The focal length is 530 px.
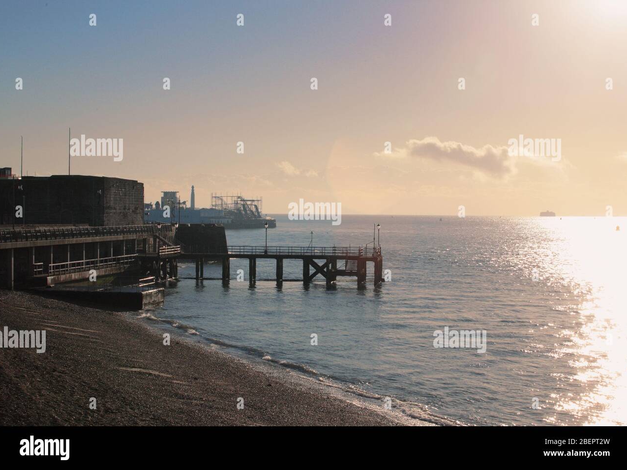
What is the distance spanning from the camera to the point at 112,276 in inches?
2011

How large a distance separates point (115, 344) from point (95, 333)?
8.41ft

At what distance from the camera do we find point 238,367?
2713cm

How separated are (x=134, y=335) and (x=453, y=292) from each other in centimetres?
4127

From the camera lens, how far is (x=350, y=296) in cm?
5640

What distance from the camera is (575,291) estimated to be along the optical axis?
67.0 metres

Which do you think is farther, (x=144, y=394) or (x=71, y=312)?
(x=71, y=312)

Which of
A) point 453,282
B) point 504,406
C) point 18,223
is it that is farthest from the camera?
point 453,282

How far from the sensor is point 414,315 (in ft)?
152

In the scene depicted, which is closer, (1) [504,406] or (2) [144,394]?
(2) [144,394]

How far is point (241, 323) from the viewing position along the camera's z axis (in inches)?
1609

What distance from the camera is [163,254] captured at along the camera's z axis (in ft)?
192

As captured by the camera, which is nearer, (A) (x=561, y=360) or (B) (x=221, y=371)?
(B) (x=221, y=371)

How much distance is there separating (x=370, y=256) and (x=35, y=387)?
48013 millimetres

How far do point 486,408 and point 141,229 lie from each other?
159 ft

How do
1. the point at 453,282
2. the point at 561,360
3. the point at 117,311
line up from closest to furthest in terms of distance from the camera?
the point at 561,360 < the point at 117,311 < the point at 453,282

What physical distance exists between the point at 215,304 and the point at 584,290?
157 feet

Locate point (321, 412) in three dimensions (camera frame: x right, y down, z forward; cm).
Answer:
(32, 683, 2051)

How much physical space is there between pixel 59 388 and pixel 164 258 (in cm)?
4056

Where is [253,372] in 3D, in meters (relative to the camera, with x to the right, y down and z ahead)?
(-2.97, 6.78, 26.26)

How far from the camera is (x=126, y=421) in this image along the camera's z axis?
16.7 meters

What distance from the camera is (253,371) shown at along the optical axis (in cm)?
2665

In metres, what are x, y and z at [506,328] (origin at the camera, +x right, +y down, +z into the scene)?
(14.96, 7.27, 41.40)
